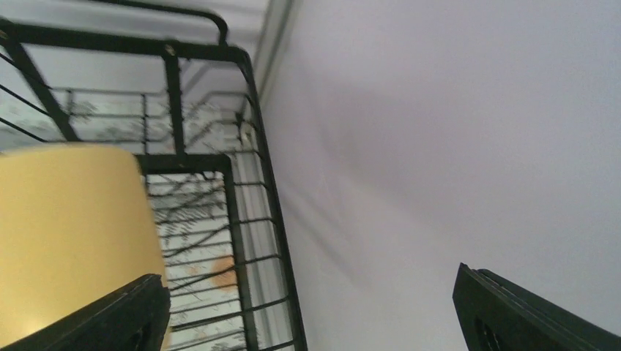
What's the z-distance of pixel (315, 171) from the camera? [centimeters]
35.1
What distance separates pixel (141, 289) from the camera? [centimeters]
8.3
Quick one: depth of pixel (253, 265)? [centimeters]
40.6
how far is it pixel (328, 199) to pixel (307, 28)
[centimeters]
18.7
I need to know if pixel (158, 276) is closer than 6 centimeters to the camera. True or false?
False.
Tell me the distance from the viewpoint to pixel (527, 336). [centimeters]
6.7
